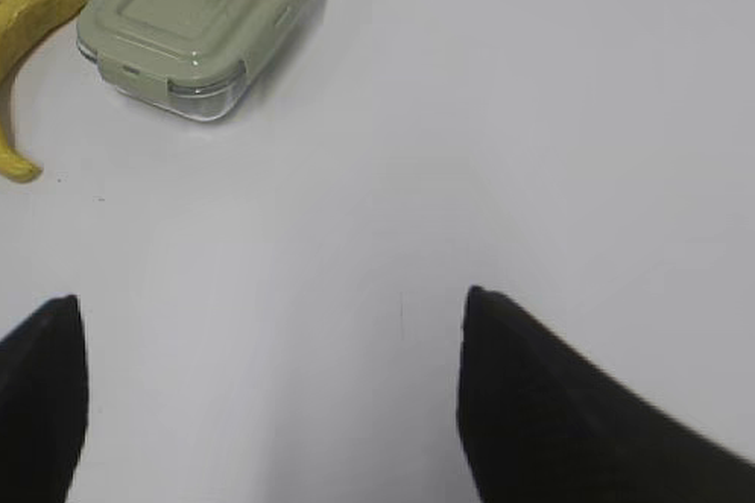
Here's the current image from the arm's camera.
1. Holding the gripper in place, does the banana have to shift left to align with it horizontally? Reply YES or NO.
NO
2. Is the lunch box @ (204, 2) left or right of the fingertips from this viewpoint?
left
